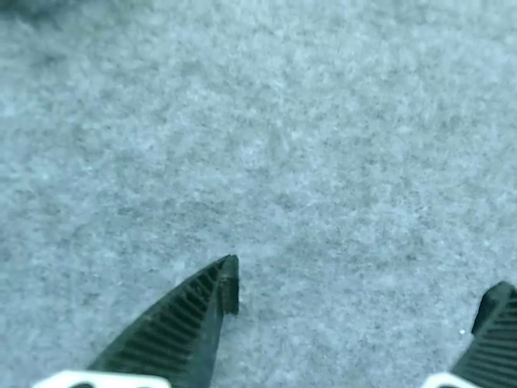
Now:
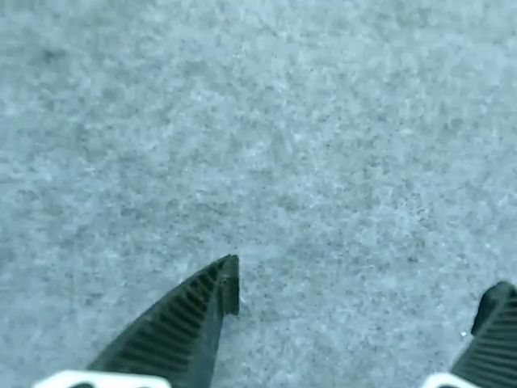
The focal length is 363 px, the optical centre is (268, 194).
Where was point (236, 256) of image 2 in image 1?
[235, 256]
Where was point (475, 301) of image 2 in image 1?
[474, 299]
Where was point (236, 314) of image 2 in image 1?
[235, 313]
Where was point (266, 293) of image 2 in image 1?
[264, 291]
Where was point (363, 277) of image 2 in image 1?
[361, 275]
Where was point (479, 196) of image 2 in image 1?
[478, 194]
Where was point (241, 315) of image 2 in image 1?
[239, 314]
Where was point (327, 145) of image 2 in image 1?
[324, 143]
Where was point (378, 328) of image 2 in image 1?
[377, 327]
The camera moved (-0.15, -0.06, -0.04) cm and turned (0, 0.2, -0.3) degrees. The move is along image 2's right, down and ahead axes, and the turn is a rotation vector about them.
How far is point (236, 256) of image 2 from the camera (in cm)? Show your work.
In image 1: (235, 256)
Lens distortion: small
Without the rotation = (235, 256) rotated by (0, -0.2, 0.3) degrees = (233, 256)
Shift in x = 233 − 236 = -3 px, too small to triangulate
Depth ≈ 12.2 cm
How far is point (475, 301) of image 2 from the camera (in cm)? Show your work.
In image 1: (474, 299)
Lens distortion: small
Without the rotation = (474, 299) rotated by (0, -0.2, 0.3) degrees = (472, 300)
Shift in x = 472 − 475 = -3 px, too small to triangulate
Depth ≈ 13.8 cm
